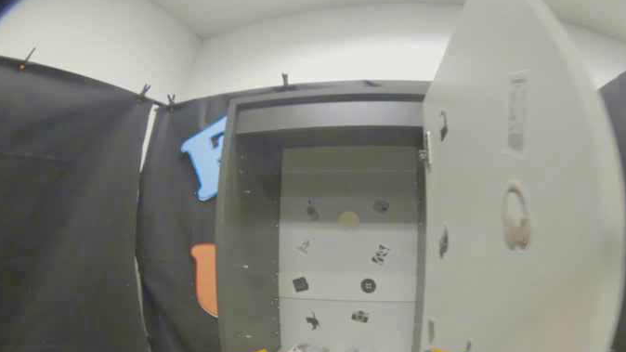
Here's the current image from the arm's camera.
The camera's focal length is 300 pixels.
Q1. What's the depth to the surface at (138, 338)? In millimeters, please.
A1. around 871 millimeters

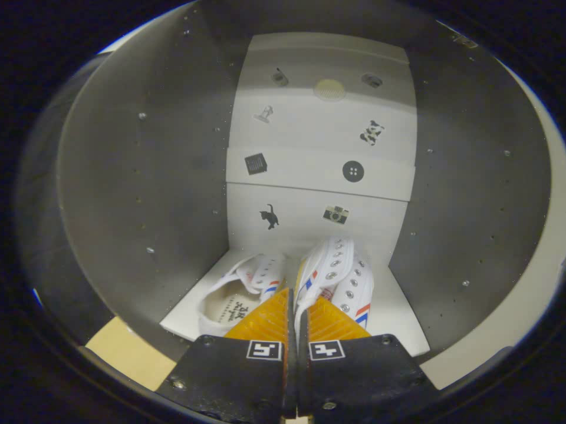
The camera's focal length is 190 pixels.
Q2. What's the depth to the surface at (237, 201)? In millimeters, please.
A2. around 355 millimeters

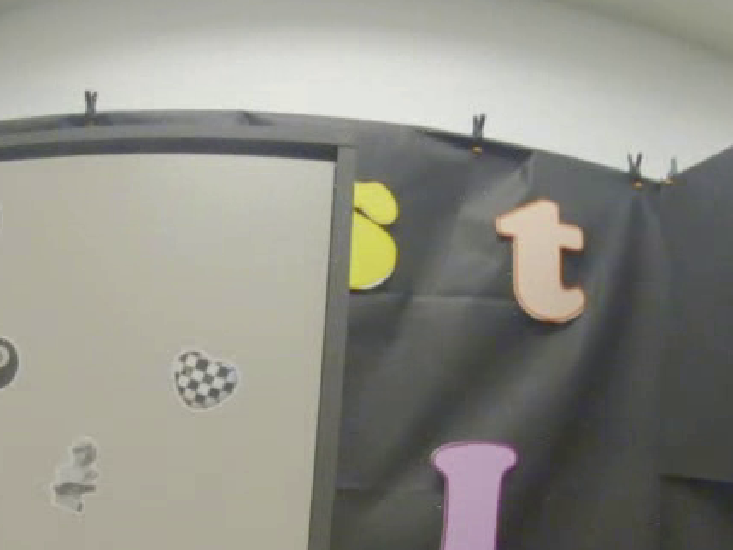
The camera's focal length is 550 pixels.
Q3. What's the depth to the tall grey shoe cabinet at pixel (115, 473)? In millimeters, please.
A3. around 343 millimeters

